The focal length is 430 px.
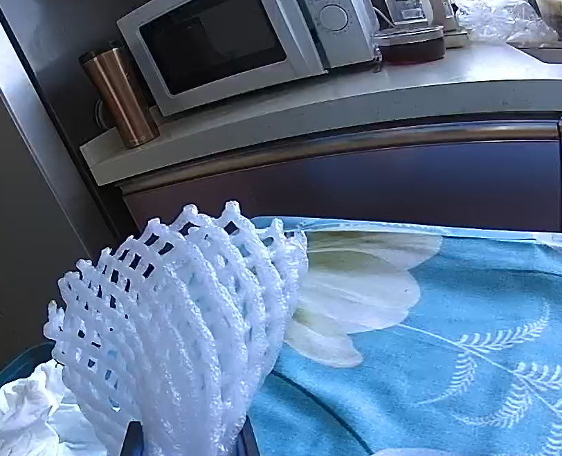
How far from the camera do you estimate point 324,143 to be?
0.576 metres

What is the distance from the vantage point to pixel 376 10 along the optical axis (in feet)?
2.948

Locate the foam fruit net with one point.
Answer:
(182, 362)

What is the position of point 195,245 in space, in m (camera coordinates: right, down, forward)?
(-0.025, 0.005, 0.123)

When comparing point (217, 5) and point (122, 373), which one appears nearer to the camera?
point (122, 373)

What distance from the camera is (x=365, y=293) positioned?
0.302 meters

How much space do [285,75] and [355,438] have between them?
0.643 metres

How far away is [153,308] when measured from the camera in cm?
11.7

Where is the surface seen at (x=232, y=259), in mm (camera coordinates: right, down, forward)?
(-14, 9, 121)

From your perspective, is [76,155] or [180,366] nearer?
[180,366]

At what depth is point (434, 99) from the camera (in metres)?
0.495

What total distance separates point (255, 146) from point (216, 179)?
87 mm

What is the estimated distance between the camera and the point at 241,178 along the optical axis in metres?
0.647

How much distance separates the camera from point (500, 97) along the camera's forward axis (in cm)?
46.2

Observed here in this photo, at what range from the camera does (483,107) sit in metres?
0.475

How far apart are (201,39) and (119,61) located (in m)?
0.165

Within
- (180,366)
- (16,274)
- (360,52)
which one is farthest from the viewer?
(16,274)

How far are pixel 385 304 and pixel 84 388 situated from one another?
0.214 m
